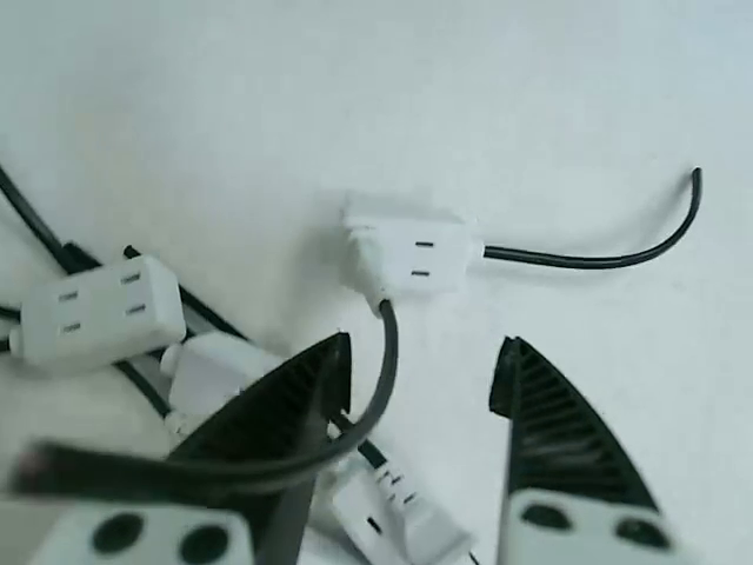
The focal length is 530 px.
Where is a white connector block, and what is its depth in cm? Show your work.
Location: (95, 318)
Edges: (82, 274), (108, 363)
Apparent size = √((108 − 82)² + (363 − 274)²) = 93 px
Physical size ≈ 3.2 cm
Distance from the camera = focal length × physical size ÷ apparent size = 530 × 3.2 ÷ 93 = 18.2 cm
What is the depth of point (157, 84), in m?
0.232
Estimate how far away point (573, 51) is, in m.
0.253
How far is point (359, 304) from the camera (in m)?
0.218
